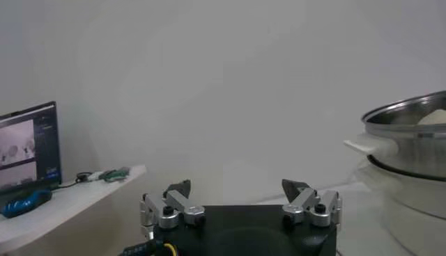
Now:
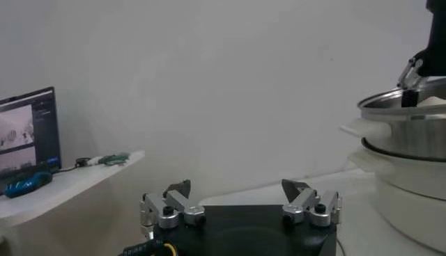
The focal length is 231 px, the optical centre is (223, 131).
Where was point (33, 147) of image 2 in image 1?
[33, 162]
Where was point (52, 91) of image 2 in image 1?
[54, 106]
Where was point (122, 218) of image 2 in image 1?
[123, 232]
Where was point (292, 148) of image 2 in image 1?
[295, 161]
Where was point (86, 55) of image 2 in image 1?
[88, 69]
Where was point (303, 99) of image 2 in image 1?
[305, 111]
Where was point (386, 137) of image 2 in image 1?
[392, 154]
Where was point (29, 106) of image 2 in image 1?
[31, 120]
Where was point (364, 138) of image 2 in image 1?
[369, 155]
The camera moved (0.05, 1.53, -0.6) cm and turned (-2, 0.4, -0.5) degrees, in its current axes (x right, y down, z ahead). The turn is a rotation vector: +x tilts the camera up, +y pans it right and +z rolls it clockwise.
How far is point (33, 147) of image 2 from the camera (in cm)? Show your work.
Match in image 1: (33, 162)
Lens distortion: small
Corrected for the turn = (33, 162) rotated by (2, -0.4, 0.5) degrees = (31, 152)
Shift in y = 152 - 147 = 5 px, too small to triangulate
Depth ≈ 65.4 cm
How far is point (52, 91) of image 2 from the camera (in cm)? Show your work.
Match in image 1: (54, 106)
Lens distortion: small
Corrected for the turn = (54, 106) rotated by (2, -0.4, 0.5) degrees = (51, 96)
Shift in y = 96 - 91 = 5 px, too small to triangulate
Depth ≈ 66.9 cm
